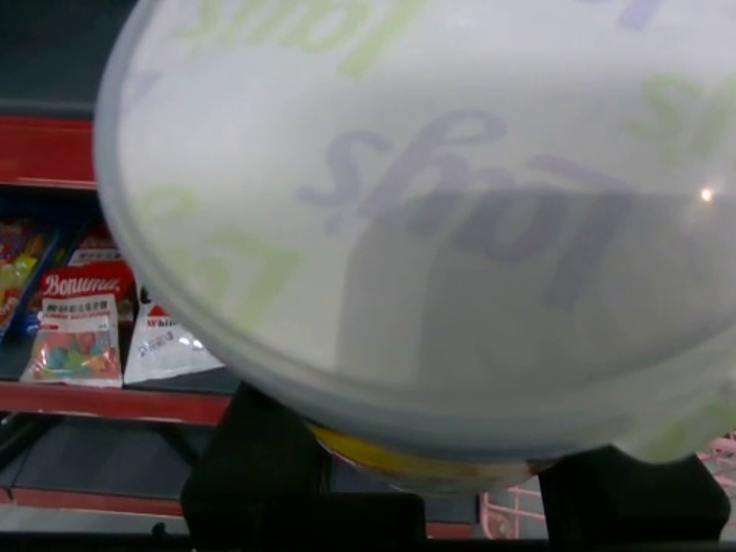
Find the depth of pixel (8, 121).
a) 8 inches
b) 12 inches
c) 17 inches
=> b)
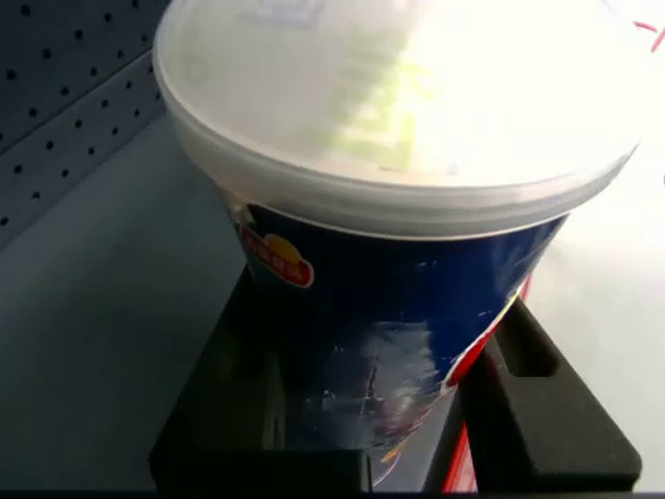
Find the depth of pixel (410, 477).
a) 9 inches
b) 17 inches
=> a)
